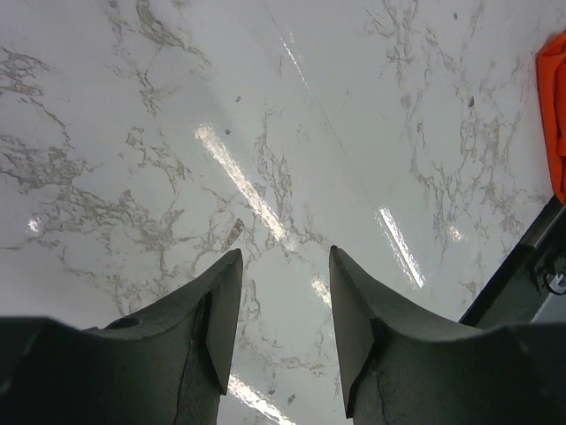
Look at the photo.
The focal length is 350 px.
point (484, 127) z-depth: 37.4 cm
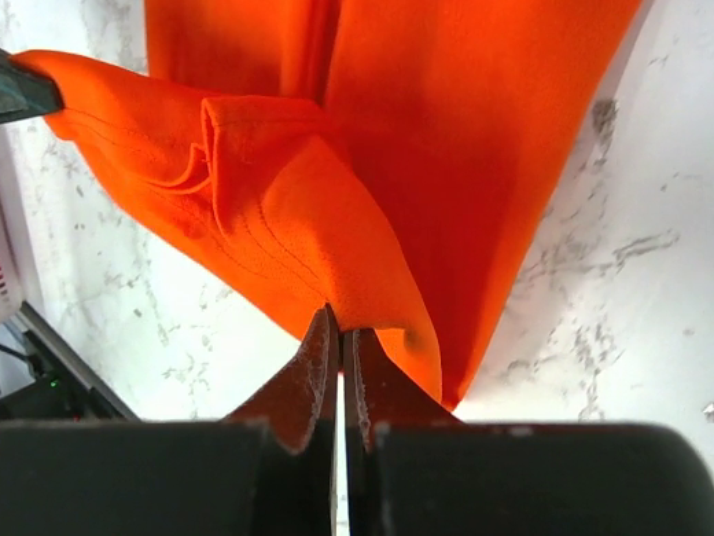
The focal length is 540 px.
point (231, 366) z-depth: 35.2 cm
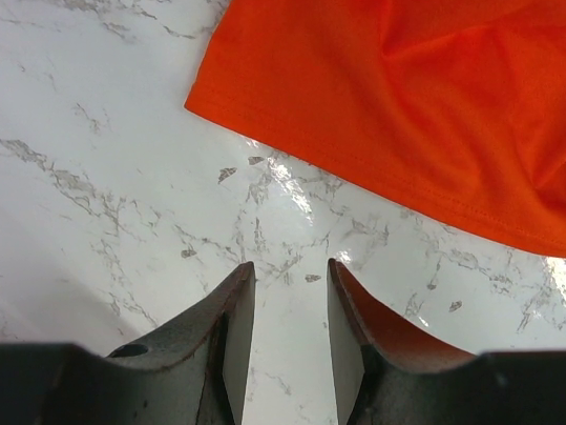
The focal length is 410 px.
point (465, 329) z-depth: 29.4 cm
